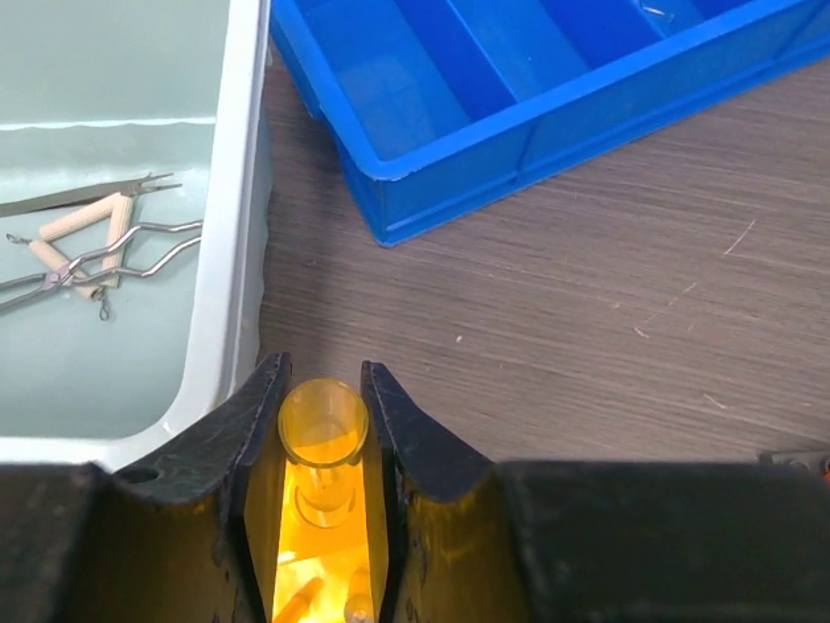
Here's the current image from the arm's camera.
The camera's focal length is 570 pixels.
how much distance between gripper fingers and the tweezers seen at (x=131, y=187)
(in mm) 253
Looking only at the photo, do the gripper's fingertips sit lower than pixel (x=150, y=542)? no
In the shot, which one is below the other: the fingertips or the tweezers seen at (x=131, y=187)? the fingertips
